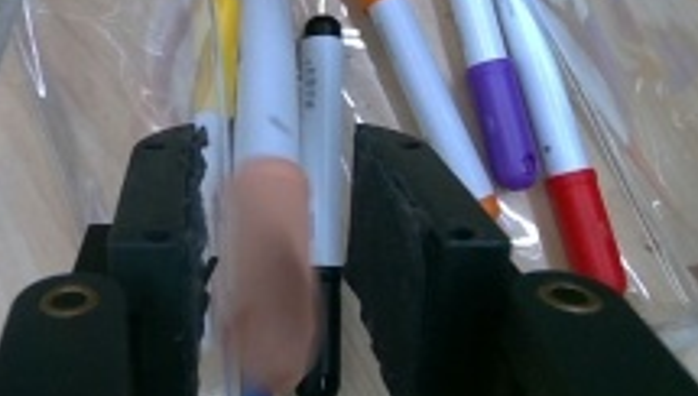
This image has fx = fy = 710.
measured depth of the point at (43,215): 23.6 centimeters
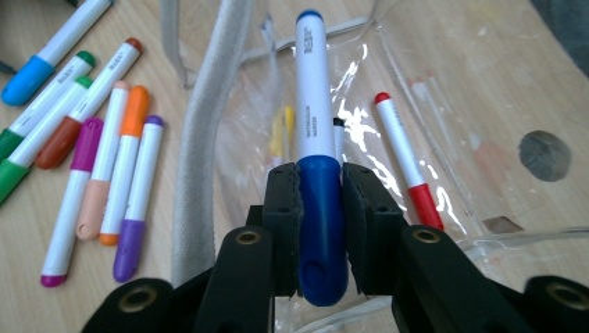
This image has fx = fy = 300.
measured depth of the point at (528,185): 27.6 centimeters
